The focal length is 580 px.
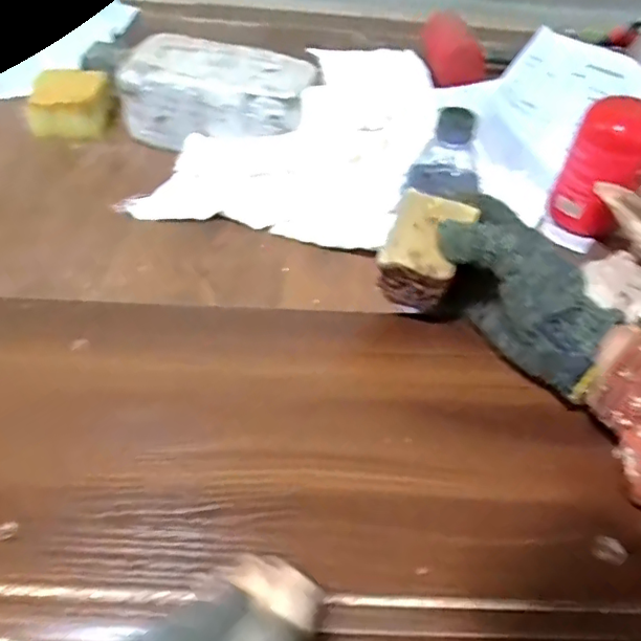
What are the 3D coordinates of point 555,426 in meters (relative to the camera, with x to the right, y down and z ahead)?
(0.147, 0.066, 0.363)

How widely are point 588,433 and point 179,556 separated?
0.249 metres

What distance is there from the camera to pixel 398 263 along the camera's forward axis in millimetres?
364

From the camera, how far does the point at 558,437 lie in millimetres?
359

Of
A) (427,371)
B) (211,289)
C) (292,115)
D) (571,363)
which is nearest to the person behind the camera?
(571,363)

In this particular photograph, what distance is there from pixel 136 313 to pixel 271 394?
0.117 m

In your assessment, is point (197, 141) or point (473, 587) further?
point (197, 141)

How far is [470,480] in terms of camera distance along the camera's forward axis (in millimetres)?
335

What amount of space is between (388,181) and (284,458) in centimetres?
36.6

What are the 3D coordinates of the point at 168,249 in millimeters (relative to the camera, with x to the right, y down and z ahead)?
(-160, -74, 610)

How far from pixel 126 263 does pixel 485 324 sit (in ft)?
1.223

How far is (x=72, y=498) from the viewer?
1.047 feet

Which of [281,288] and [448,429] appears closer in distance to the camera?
[448,429]

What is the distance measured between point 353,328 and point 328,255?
21.0 centimetres

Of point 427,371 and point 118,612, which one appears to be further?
point 427,371

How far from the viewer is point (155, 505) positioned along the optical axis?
31.8 cm

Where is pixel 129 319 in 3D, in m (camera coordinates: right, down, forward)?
(-0.132, 0.000, 0.403)

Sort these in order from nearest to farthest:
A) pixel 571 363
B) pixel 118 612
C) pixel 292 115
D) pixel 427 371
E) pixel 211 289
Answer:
pixel 118 612, pixel 571 363, pixel 427 371, pixel 211 289, pixel 292 115

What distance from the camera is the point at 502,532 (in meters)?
0.311

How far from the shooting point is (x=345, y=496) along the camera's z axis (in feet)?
1.056

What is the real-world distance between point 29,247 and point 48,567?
40.2 centimetres

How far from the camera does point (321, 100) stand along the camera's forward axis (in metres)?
0.683

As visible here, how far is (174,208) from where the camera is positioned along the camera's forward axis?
64.9 centimetres
